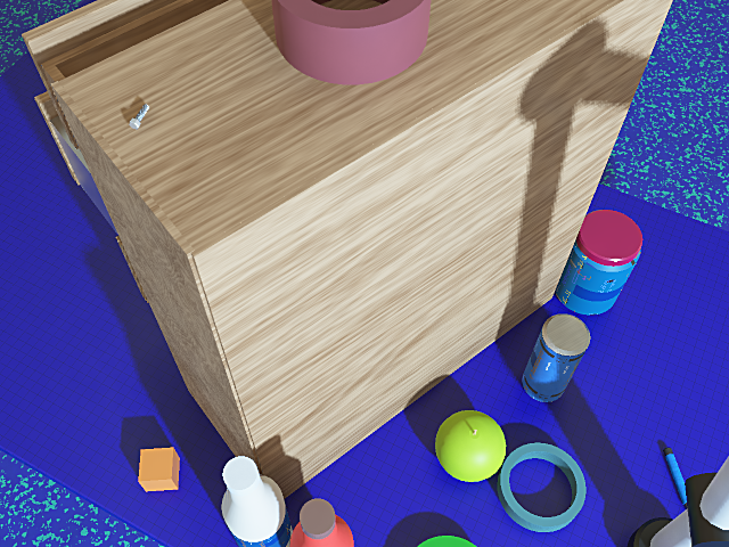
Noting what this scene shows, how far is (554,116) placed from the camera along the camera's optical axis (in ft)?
2.113

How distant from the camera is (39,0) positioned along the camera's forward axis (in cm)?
253.0

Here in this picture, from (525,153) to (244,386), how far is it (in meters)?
0.306

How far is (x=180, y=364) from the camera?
85.7 centimetres

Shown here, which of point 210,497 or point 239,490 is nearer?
point 239,490

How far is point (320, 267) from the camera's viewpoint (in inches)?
22.15

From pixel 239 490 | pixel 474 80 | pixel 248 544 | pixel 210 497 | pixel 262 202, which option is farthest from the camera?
pixel 210 497

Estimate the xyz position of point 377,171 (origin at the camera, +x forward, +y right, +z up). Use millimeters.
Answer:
(522, 9, 69)

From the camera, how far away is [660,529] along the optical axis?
837mm

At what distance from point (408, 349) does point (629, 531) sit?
33.4cm

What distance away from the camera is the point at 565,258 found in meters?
0.948

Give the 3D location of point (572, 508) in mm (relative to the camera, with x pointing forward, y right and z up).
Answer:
(859, 231, -261)

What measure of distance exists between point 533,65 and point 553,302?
20.63 inches

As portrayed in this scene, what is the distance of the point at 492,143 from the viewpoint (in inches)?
23.78

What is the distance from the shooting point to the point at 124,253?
2.600 ft

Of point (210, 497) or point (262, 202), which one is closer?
point (262, 202)

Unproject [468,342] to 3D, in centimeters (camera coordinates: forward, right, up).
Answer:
(93.0, 12.6, -8.3)

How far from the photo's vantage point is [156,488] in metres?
0.883

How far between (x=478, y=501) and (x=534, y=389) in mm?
151

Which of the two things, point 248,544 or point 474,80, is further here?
point 248,544

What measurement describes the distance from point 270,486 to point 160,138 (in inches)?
14.66

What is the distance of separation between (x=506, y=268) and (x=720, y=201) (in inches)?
59.13

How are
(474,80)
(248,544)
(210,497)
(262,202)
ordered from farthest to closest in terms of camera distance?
(210,497), (248,544), (474,80), (262,202)
